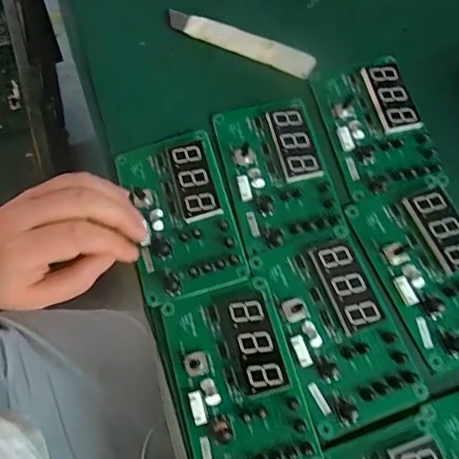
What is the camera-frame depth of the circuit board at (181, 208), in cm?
35.4
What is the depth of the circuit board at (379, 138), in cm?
37.9
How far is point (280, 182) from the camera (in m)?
0.357
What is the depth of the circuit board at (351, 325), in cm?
31.7
